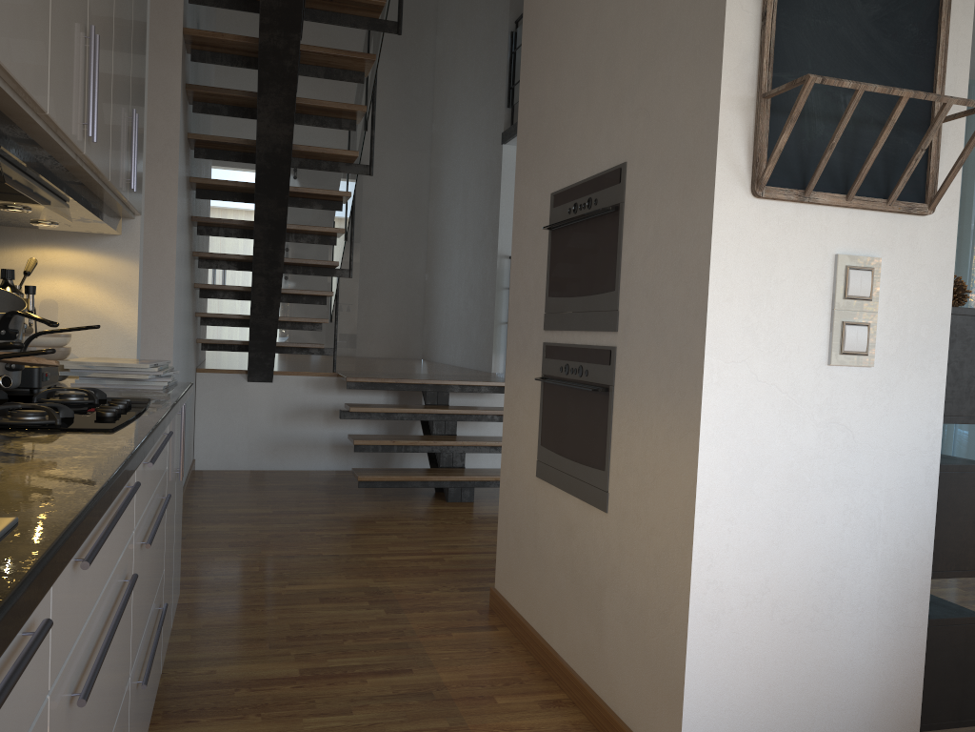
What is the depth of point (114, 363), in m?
2.595
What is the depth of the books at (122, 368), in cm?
261.0
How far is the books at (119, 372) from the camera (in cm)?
262.5
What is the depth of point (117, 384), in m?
2.623
